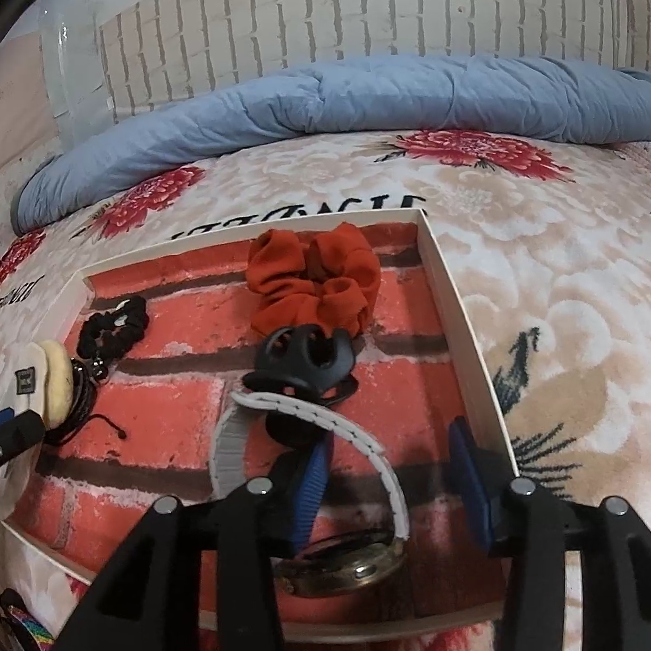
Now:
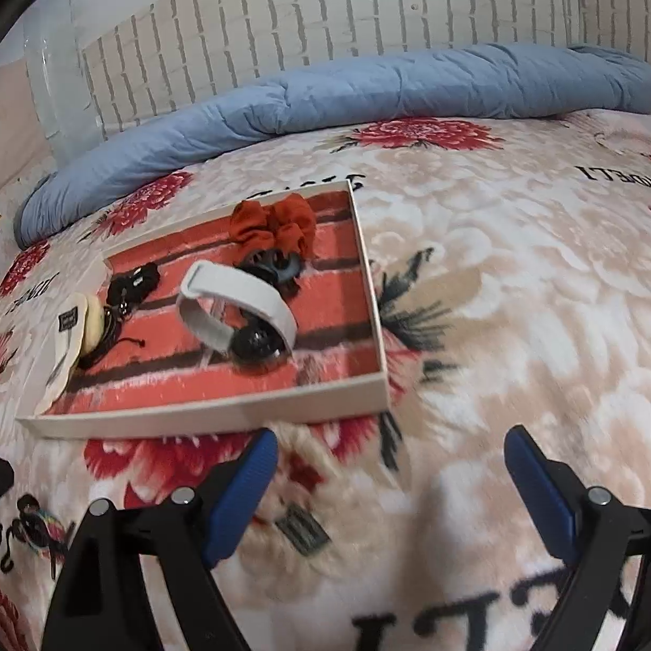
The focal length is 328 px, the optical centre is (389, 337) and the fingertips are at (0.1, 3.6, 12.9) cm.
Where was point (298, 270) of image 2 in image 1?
[355, 357]
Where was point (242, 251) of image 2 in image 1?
[267, 308]
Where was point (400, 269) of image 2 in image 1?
[503, 361]
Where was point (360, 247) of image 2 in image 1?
[449, 323]
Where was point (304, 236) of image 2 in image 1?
[366, 301]
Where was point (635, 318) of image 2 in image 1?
out of view
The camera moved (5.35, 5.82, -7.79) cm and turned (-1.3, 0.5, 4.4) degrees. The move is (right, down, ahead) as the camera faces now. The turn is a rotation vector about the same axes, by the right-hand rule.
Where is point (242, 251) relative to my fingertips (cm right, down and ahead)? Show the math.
Match in image 1: (267, 308)
Lens distortion: too large to triangulate
Depth by eye ≈ 24.4 cm
Right of the camera ≈ -12.1 cm
Down from the camera ≈ -7.1 cm
Offset = (right, down, depth) - fingertips = (-12.1, -7.1, 24.4) - (0.1, 3.6, 12.9) = (-12.2, -10.7, 11.5) cm
Would closing now pinch that exact spot? no
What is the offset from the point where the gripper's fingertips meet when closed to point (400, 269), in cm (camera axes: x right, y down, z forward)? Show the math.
Match in image 1: (503, 361)
Lens distortion: small
Corrected for the turn = (503, 361) rotated by (1.3, -0.5, -4.4) degrees = (501, 345)
Parallax in x = 501 - 400 = 101 px
Pixels from centre = 501 - 389 = 112 px
Depth = (focal length * move right - pixels from centre * move ahead) / parallax = (328 * 5.35 - 112 * (-7.79)) / 101 = (1754.8 - (-872.48)) / 101 = 2627.28 / 101 = 26.0 cm
Right of the camera = (x - centre x) * depth / focal length = (400 - 389) * 26.0 / 328 = 0.9 cm
Down from the camera = (y - centre y) * depth / focal length = (269 - 337) * 26.0 / 328 = -5.4 cm
Offset = (right, down, depth) - fingertips = (0.9, -5.4, 26.0) - (0.1, 3.6, 12.9) = (0.8, -9.0, 13.1) cm
Would closing now pinch that exact spot? no
